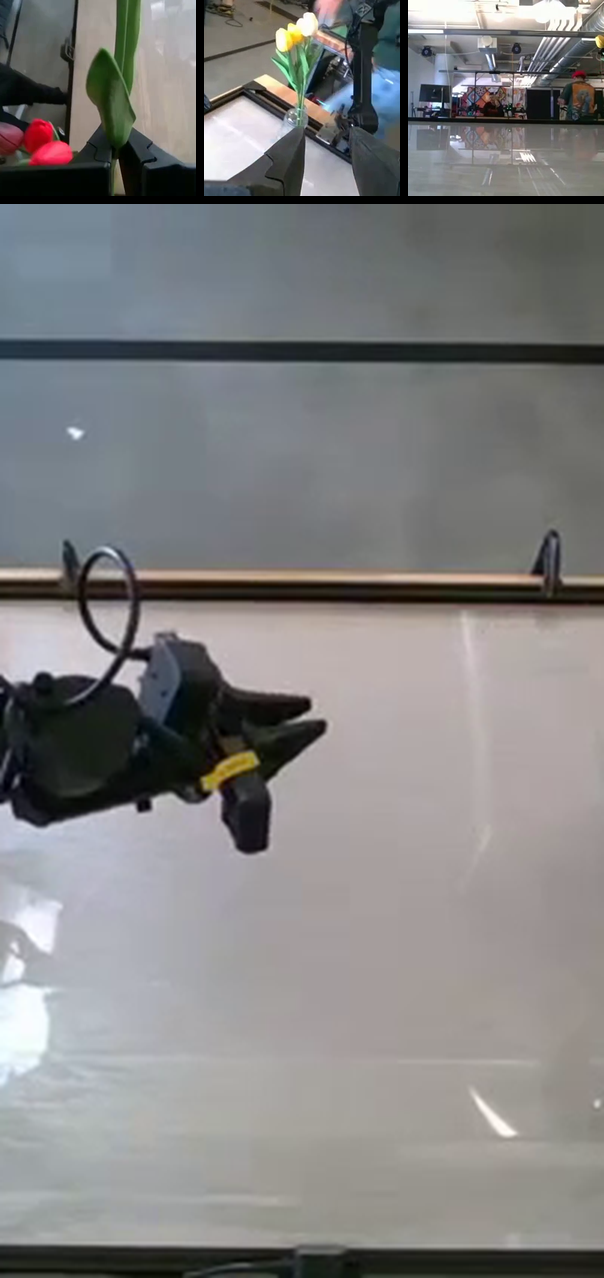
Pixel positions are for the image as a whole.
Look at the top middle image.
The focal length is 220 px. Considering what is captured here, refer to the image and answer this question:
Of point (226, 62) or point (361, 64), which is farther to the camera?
point (226, 62)

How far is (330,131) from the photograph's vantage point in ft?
2.329

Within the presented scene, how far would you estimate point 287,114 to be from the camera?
0.592 metres

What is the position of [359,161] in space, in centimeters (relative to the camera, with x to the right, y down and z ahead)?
(2.3, 2.5, 8.8)

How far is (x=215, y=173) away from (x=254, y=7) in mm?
4852

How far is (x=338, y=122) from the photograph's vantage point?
29.66 inches

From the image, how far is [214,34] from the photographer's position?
123.35 inches

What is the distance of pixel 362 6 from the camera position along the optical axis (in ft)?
1.942

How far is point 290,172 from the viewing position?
0.065 metres

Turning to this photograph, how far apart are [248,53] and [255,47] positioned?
0.277m

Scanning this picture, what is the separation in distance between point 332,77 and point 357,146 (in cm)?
259.6

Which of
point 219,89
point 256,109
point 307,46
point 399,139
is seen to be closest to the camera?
point 307,46

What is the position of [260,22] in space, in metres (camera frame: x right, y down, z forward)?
(-0.766, -1.406, 4.157)

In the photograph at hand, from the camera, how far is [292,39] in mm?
457

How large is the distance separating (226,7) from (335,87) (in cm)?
285.1

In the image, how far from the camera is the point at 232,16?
12.986ft

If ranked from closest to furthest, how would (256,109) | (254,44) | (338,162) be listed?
1. (338,162)
2. (256,109)
3. (254,44)

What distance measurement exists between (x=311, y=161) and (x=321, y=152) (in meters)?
0.052

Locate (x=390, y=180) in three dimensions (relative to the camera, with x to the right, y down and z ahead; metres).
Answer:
(0.026, 0.024, 0.063)

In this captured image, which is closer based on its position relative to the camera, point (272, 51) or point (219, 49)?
point (219, 49)

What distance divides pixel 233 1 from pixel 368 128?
4.769 meters

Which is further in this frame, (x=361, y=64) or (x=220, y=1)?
(x=220, y=1)

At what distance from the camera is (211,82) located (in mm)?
2233
